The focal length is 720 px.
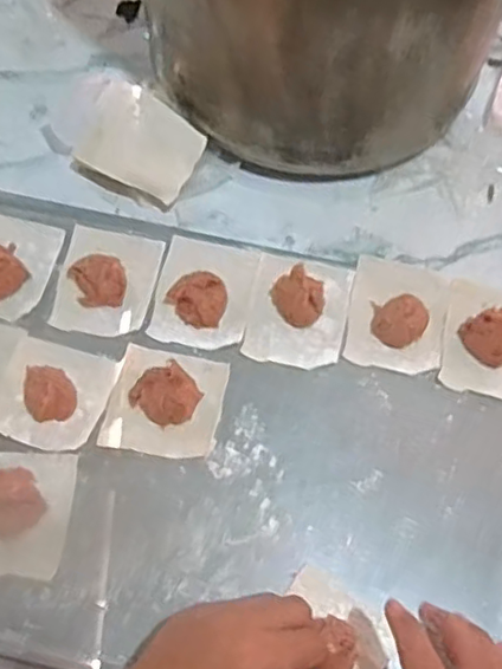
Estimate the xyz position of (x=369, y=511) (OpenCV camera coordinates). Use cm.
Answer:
(7.9, 11.7, 46.6)

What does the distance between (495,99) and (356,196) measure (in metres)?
0.158

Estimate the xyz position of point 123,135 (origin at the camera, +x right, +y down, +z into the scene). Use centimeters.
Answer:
(-10.1, -15.5, 59.0)

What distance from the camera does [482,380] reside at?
20.25 inches

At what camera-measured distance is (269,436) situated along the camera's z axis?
1.612ft

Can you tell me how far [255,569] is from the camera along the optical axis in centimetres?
44.2

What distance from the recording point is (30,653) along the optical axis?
40.8 centimetres

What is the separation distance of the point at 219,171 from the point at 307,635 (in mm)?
381

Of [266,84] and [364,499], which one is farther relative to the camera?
[266,84]

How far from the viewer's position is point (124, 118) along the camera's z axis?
23.33 inches

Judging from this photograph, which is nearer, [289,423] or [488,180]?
[289,423]

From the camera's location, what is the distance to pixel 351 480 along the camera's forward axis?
0.477 m

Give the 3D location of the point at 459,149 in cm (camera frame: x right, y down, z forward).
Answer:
(17.0, -14.8, 61.6)

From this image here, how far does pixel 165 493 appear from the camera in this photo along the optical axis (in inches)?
18.42

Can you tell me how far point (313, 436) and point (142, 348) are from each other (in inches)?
5.38

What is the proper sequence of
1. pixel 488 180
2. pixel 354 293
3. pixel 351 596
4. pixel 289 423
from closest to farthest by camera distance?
pixel 351 596, pixel 289 423, pixel 354 293, pixel 488 180

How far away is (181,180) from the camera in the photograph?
0.587m

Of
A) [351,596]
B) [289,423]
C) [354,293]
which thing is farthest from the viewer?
[354,293]

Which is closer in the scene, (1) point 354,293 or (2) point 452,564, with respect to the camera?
(2) point 452,564

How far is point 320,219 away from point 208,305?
125 millimetres

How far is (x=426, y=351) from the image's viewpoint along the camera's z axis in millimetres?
524

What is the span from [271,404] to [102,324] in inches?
5.43

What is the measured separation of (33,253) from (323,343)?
0.232m
